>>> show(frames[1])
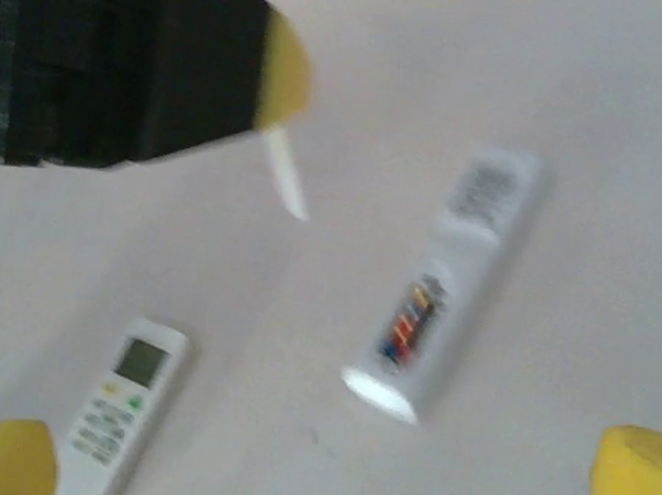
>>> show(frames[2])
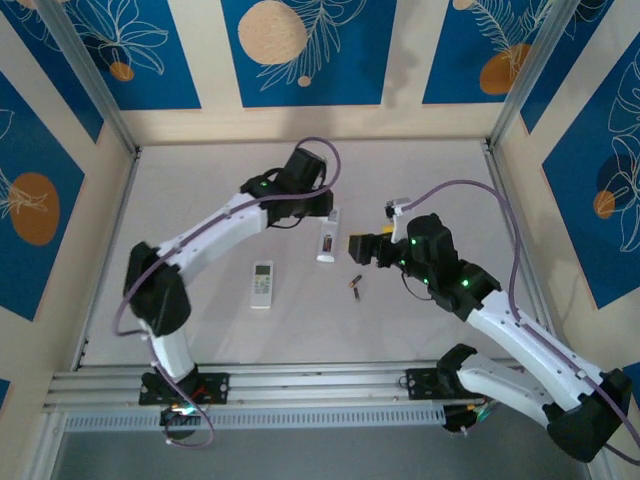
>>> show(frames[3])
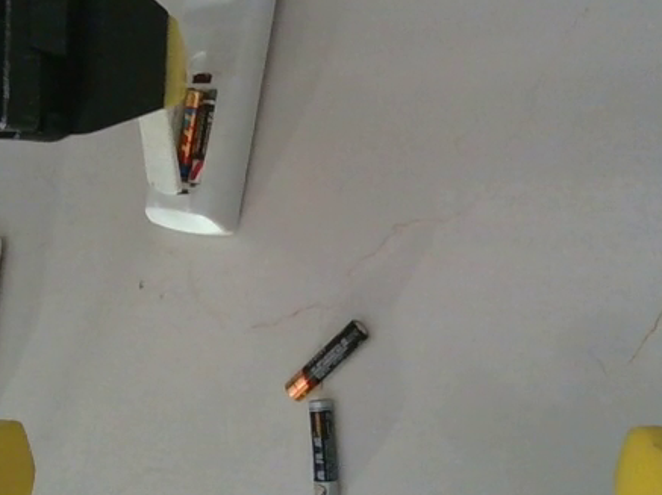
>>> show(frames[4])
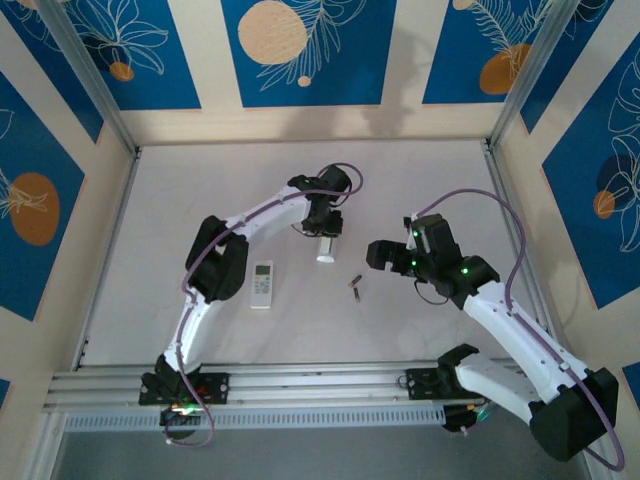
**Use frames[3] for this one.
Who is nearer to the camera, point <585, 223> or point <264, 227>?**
Point <585, 223> is closer.

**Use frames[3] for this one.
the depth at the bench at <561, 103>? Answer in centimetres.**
Roughly 23.8 cm from the viewpoint.

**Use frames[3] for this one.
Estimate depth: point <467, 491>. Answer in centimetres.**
That's 23.0 cm.

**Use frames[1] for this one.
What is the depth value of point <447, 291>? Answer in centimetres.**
Depth: 34.2 cm.

